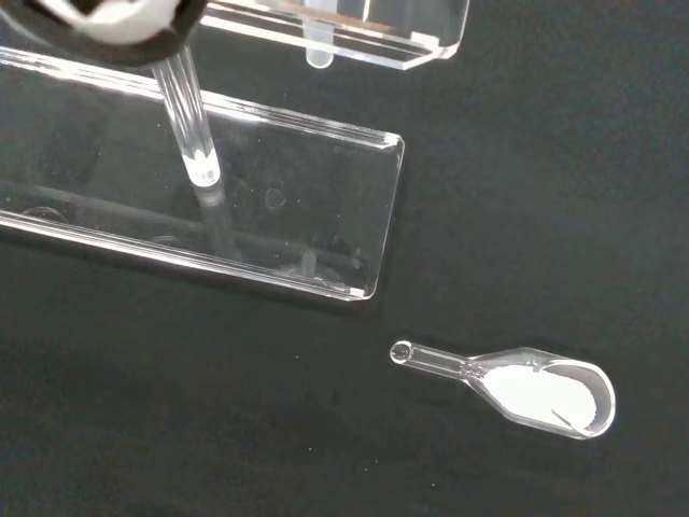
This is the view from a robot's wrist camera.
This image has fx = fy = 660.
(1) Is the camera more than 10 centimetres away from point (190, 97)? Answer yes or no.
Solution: Yes
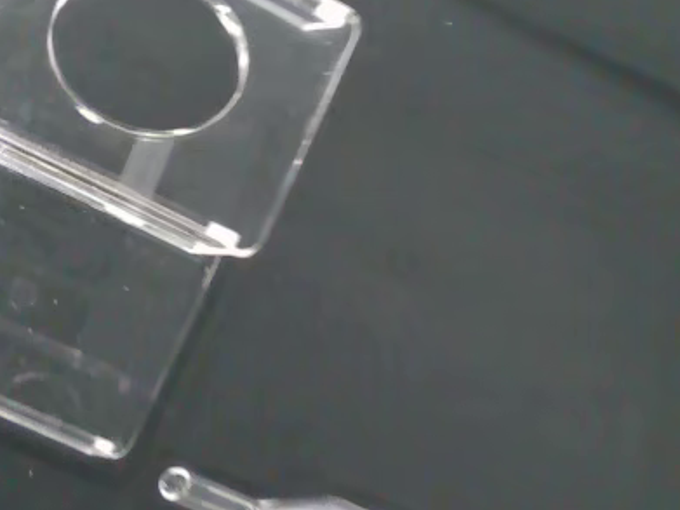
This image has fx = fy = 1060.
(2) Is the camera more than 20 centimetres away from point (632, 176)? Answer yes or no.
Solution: Yes
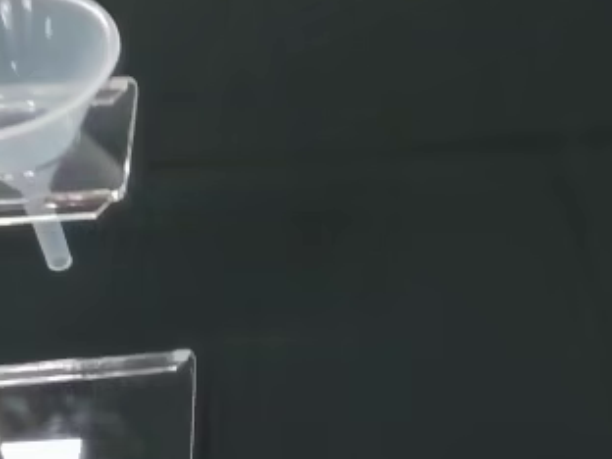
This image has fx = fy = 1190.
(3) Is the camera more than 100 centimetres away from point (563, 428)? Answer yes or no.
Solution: No
